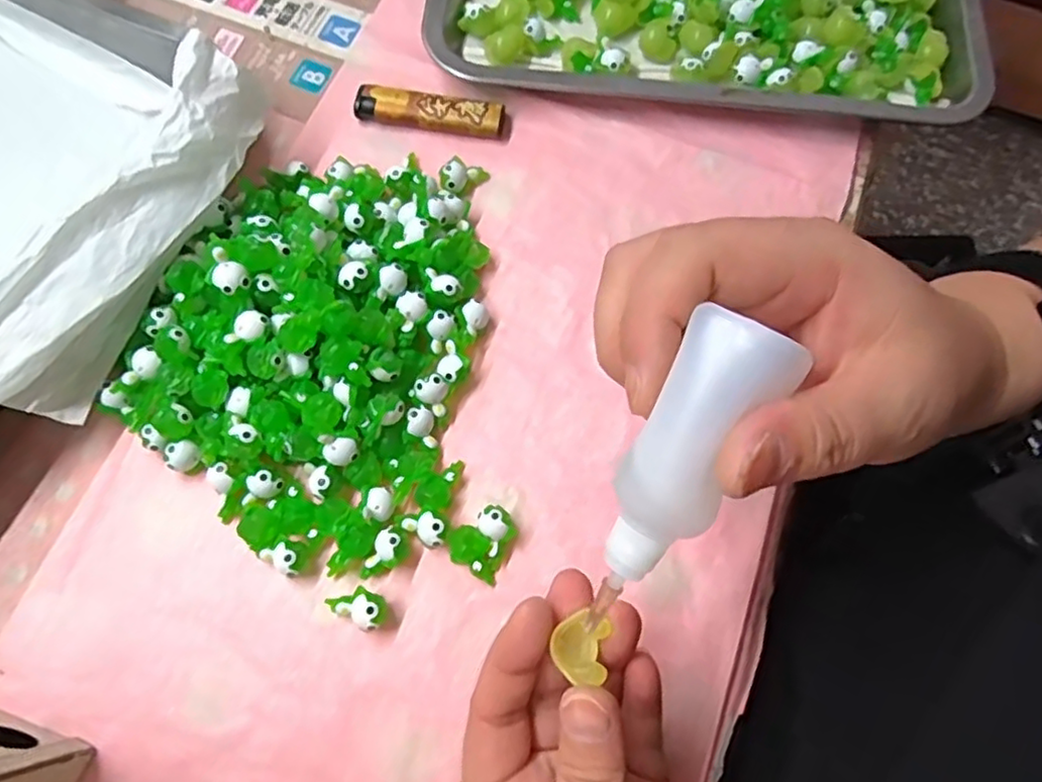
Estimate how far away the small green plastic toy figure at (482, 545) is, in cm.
28.7
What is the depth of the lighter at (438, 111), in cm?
36.2
